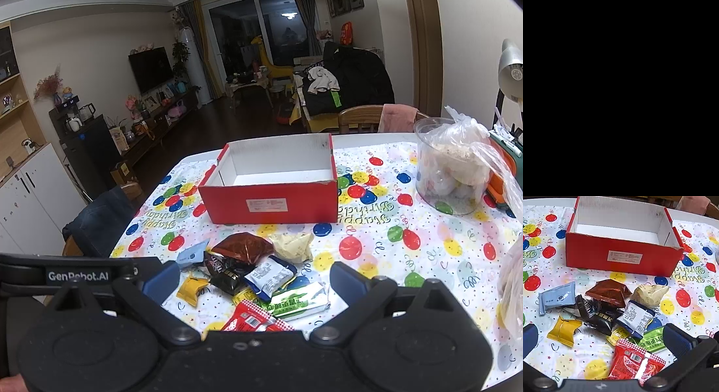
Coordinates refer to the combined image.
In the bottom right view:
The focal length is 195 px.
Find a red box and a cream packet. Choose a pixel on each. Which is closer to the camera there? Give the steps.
Red box: at (624, 256), depth ≈ 45.7 cm
Cream packet: at (651, 294), depth ≈ 39.5 cm
Depths: 39.5 < 45.7
Closer to the camera: cream packet
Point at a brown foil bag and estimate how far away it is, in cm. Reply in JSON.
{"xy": [608, 292], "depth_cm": 38.2}
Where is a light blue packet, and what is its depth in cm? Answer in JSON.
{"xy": [557, 297], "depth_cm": 39.9}
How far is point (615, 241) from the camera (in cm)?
42.3
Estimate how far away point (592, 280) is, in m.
0.474
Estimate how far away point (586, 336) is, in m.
0.378
